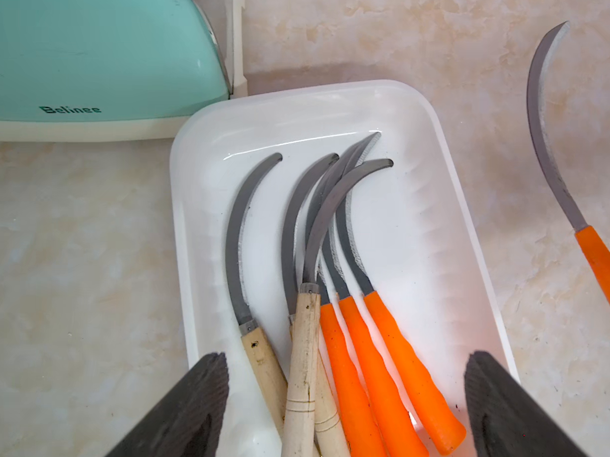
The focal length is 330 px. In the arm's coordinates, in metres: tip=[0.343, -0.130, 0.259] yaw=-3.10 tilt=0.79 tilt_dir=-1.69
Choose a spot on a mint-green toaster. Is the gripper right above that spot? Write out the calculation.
Mint-green toaster: at (16, 27)
Going straight down, the gripper lands at: (304, 322)
Error right in the image: about -0.182 m
Error up in the image: about 0.163 m
Image right, in the arm's axes = (cos(yaw), sin(yaw)) = (cos(-3.10), sin(-3.10)) = (-0.999, -0.042)
Image up, in the arm's axes = (-sin(yaw), cos(yaw)) = (0.042, -0.999)
Move = error right * image right + error up * image up = -0.182 * (-0.999, -0.042) + 0.163 * (0.042, -0.999) = (0.189, -0.155) m
Goal = tip + move = (0.343, -0.130) + (0.189, -0.155) = (0.532, -0.285) m
Length of the move = sqrt(0.189^2 + (-0.155)^2) = 0.244 m
Lined up (within 0.02 m)? 0.244 >= 0.02, so no
